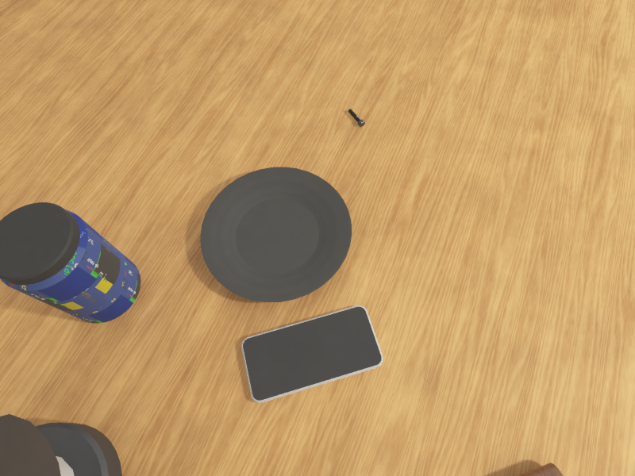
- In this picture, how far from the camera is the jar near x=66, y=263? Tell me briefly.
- Looks like 36.4 cm.
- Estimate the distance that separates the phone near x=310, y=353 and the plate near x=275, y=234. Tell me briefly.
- Around 15.7 cm, point to point.
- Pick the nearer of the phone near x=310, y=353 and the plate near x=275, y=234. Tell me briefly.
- The phone is in front.
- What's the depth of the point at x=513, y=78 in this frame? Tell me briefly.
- 62.5 cm or so.
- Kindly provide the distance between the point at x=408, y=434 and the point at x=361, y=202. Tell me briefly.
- The distance is about 28.0 cm.
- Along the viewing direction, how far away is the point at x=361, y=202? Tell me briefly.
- About 53.6 cm from the camera.
